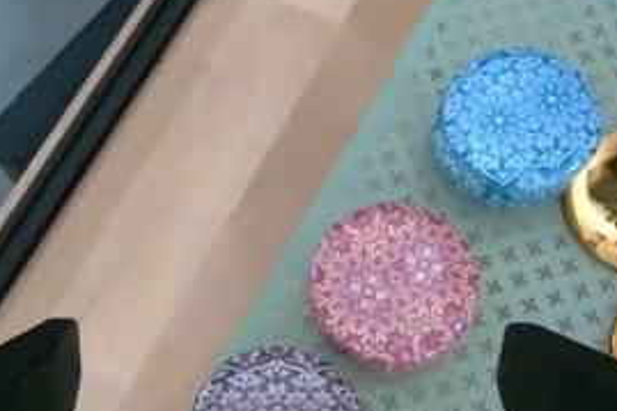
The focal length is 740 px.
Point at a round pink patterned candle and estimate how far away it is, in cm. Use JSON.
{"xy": [397, 276], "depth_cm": 27.9}
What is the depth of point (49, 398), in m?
0.093
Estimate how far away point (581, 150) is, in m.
0.294
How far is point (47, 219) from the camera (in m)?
0.478
